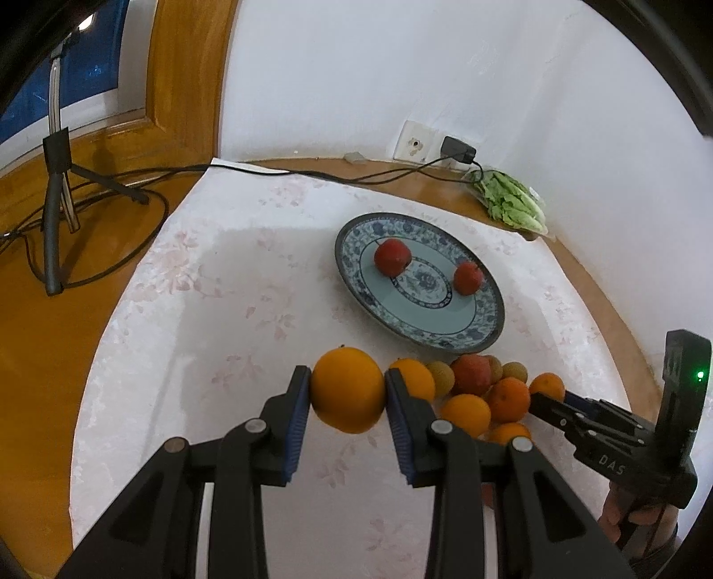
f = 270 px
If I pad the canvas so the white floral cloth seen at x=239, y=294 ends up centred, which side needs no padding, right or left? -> Right.
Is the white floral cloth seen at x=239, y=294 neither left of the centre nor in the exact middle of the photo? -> No.
